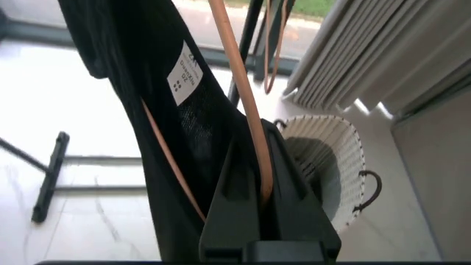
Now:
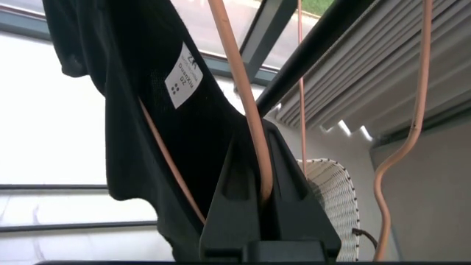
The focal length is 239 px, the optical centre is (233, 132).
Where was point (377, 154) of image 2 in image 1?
[397, 130]
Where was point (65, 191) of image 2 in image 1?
[116, 160]
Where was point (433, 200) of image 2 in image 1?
[459, 167]
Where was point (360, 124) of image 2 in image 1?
[377, 102]
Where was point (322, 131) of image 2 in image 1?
[339, 110]
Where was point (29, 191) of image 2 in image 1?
[90, 159]
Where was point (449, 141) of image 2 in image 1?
[469, 106]
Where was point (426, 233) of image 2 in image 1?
[456, 202]
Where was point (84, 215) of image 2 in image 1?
[131, 180]
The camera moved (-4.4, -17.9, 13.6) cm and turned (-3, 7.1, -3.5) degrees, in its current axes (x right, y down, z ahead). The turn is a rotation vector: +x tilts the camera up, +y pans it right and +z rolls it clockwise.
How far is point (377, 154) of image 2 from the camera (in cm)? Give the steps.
Same point in image 1: (397, 130)
Lens distortion: small
Without the rotation = (397, 130) rotated by (3, -7.1, 3.5) degrees = (357, 127)
Disparity in y = 127 - 154 = -27 px
Pixels from centre = 127 - 132 = -5 px
Depth = (focal length * move down - pixels from centre * move ahead) / disparity = (239 * (-17.9) - (-5) * 13.6) / (-27) = (-4278.1 - (-68)) / (-27) = -4210.1 / (-27) = 155.9 cm
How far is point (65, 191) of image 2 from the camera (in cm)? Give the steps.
Same point in image 1: (116, 160)
Lens distortion: small
Without the rotation = (116, 160) rotated by (3, -7.1, 3.5) degrees = (76, 140)
Disparity in y = 140 - 191 = -51 px
Pixels from centre = 140 - 132 = 8 px
Depth = (focal length * move down - pixels from centre * move ahead) / disparity = (239 * (-17.9) - 8 * 13.6) / (-51) = (-4278.1 - 108.8) / (-51) = -4386.9 / (-51) = 86.0 cm
